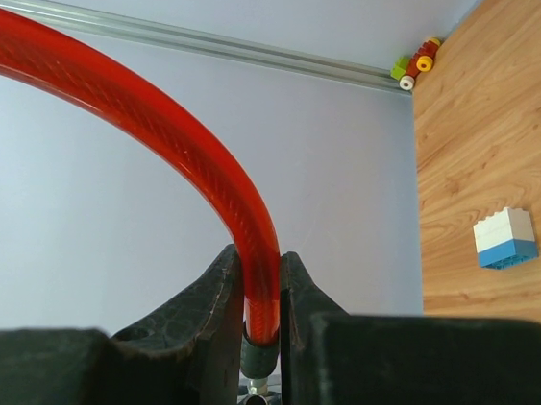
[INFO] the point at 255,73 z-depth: 825 mm
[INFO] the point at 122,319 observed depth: 649 mm
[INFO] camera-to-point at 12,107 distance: 708 mm
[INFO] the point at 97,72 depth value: 88 mm
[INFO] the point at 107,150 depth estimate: 721 mm
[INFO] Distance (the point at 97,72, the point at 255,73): 773 mm
